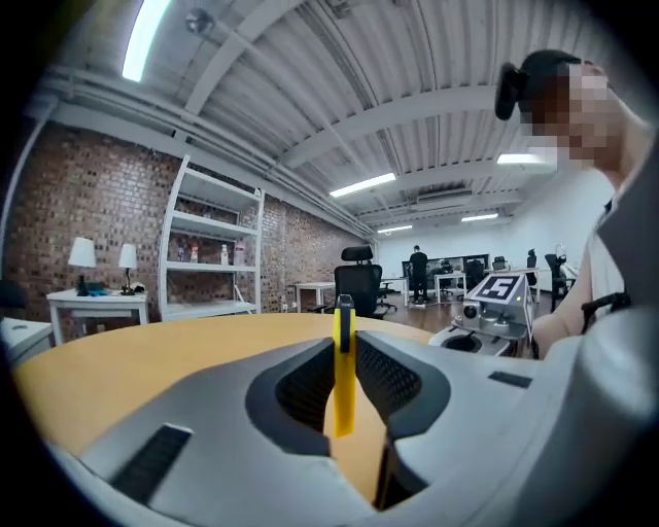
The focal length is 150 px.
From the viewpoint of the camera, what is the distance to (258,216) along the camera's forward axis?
169.9 centimetres

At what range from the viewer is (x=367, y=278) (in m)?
1.475

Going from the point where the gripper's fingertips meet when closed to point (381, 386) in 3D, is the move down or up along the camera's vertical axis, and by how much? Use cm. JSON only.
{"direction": "down", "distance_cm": 2.2}

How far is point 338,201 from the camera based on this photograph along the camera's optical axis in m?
3.788

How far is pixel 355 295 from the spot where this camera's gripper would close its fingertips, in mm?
1418

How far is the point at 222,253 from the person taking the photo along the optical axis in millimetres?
1310

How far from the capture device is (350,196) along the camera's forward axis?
3.595m

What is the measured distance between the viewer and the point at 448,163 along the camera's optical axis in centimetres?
242.2

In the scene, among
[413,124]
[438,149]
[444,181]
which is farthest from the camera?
[444,181]

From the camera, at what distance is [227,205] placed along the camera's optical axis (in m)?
1.738

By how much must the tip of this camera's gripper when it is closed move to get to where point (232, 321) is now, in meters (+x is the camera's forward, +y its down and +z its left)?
(0.404, 0.204, 0.450)

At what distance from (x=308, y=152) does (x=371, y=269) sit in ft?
6.133

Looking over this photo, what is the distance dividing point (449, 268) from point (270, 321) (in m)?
5.366

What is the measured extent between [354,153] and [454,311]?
368.9cm

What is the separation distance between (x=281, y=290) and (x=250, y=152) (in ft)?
7.563

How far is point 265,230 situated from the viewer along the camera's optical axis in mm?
2412

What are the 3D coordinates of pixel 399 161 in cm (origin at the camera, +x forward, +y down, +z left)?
(255.2, -181.8, -104.9)

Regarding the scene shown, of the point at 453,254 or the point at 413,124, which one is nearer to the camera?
the point at 413,124

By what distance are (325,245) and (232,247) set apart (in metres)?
2.355

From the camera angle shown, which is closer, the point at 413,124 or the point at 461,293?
the point at 413,124

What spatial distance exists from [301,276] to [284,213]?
129.9 cm

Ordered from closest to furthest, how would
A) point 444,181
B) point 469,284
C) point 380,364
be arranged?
point 380,364
point 444,181
point 469,284

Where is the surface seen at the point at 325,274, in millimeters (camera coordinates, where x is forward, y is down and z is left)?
(3866, 426, 431)

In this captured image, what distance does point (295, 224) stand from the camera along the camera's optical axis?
3.054 metres

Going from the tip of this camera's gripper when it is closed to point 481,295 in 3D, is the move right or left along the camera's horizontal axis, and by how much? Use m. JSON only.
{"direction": "right", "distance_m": 0.186}

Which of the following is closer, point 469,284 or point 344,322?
point 344,322

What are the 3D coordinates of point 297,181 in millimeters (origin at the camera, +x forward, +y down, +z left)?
(2649, -1413, 856)
